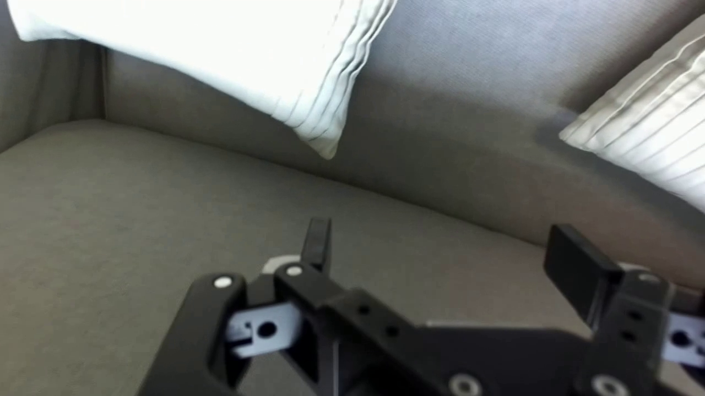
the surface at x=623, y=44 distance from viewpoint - 34 cm.
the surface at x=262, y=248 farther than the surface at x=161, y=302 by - 5 cm.
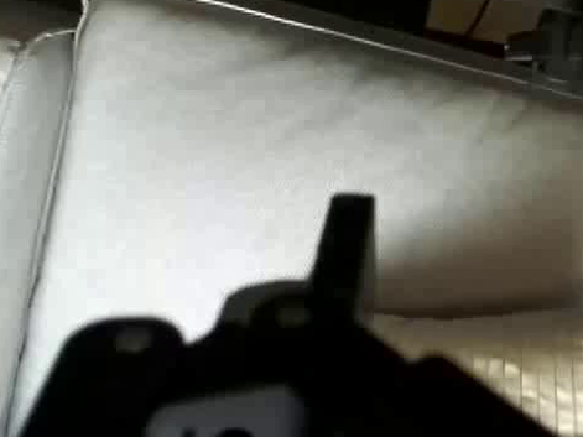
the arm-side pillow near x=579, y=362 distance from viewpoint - 63 cm.
